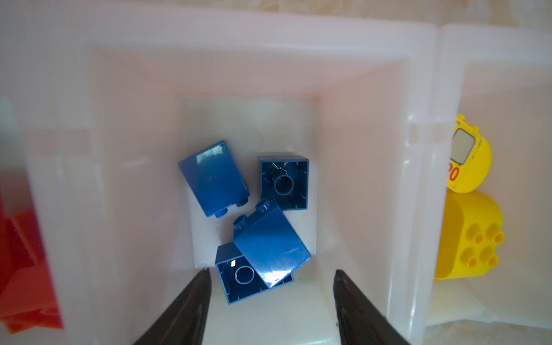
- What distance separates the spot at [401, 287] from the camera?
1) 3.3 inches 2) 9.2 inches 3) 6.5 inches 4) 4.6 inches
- 1)
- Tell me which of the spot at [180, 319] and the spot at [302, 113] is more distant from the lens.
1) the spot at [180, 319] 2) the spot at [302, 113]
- 2)
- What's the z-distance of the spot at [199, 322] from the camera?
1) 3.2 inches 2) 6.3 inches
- 1)
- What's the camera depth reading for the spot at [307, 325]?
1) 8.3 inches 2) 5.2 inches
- 2)
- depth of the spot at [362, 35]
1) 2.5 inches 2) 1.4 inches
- 1)
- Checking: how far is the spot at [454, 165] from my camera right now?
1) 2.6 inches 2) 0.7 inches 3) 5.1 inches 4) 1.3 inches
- 3)
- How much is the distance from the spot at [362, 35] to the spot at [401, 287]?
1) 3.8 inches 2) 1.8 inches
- 1)
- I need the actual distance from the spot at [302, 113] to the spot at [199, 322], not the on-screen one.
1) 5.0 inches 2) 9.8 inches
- 1)
